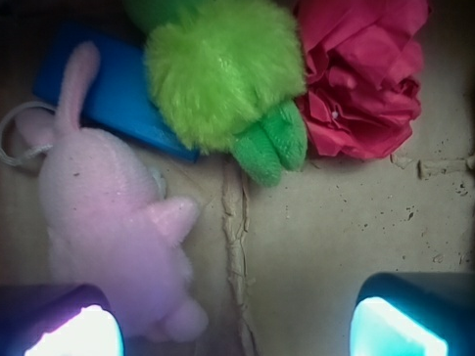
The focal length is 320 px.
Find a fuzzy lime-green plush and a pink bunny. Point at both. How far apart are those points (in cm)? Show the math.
Fuzzy lime-green plush: pixel (226, 64), depth ≈ 8.5 cm
Pink bunny: pixel (116, 237), depth ≈ 9.9 cm
Offset across the image ≈ 5.9 cm
Depth offset = 9.9 − 8.5 = 1.4 cm
Straight-line distance = √(offset across the image² + depth offset²) = √(5.9² + 1.4²) = 6.1 cm
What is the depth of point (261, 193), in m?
0.137
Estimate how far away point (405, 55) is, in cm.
9.3
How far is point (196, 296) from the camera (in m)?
0.133
